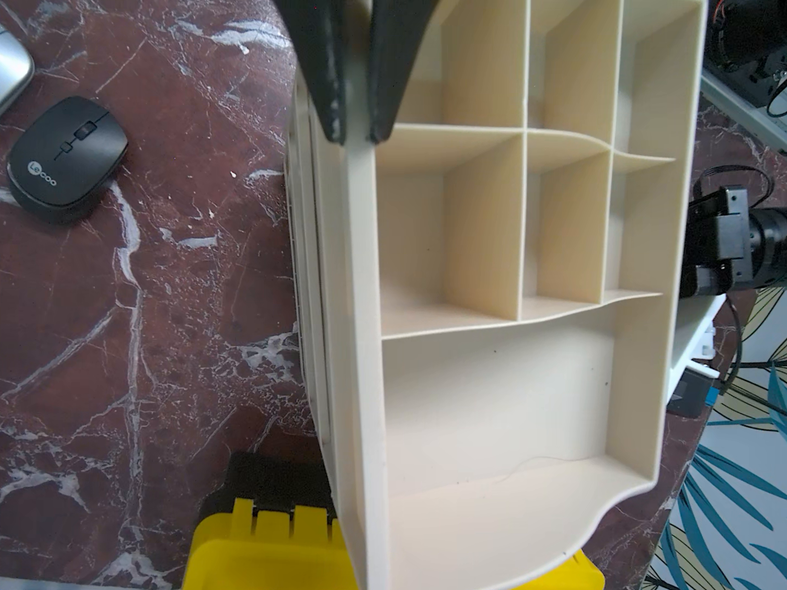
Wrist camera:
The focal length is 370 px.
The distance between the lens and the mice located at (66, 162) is 11.5 inches.
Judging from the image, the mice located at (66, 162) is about 4.0 inches long.
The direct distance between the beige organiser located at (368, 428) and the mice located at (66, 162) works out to 13.3 inches.
